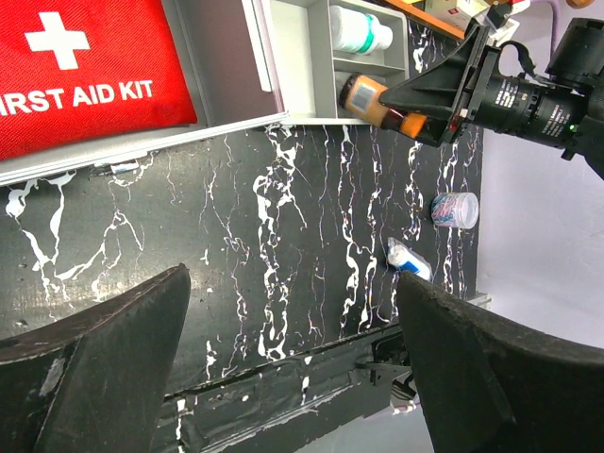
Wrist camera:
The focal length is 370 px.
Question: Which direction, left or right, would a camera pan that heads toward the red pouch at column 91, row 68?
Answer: left

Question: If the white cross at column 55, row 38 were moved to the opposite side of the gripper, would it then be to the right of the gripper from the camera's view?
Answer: yes

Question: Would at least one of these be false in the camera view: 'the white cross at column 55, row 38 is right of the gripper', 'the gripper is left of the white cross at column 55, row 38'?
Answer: yes

